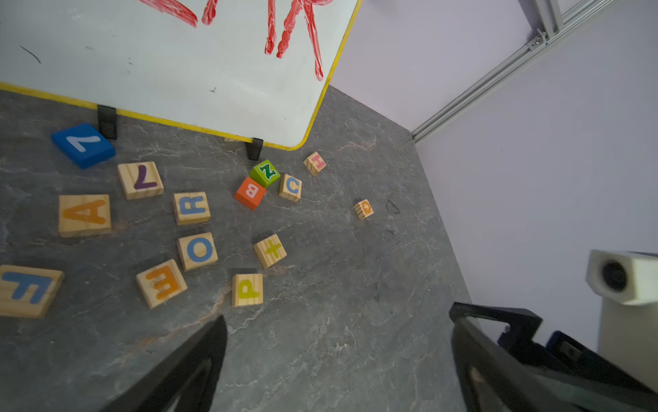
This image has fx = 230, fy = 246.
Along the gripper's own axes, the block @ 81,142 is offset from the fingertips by 231 millimeters left, 39 millimeters up and 151 millimeters forward.
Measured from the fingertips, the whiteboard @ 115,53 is 292 millimeters away.
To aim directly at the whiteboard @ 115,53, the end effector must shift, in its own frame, up.
